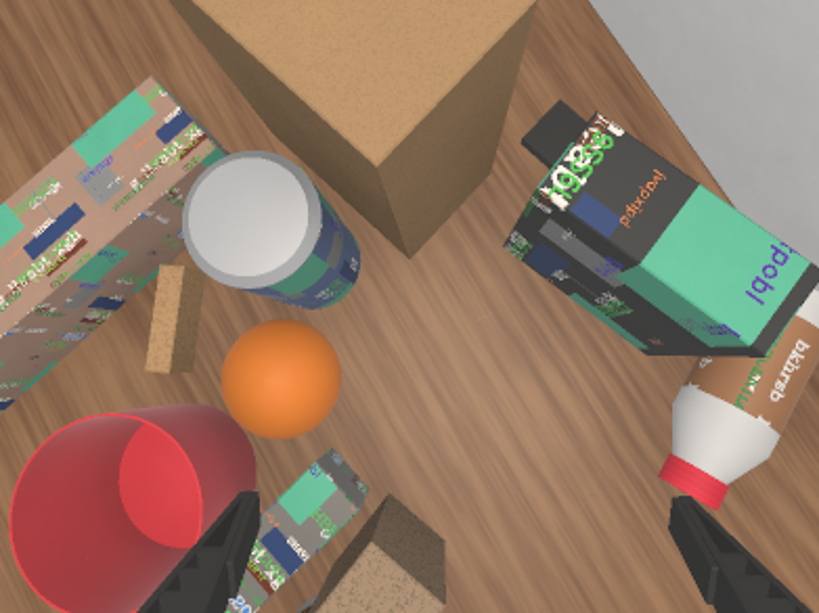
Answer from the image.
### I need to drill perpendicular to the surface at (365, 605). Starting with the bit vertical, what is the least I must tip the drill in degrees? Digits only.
0

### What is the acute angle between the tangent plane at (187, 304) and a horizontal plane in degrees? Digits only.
88

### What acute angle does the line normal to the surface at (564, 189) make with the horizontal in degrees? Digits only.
89

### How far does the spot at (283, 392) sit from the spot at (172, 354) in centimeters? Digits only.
7

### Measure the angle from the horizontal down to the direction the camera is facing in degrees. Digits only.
85

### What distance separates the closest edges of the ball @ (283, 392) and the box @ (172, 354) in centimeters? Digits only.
3

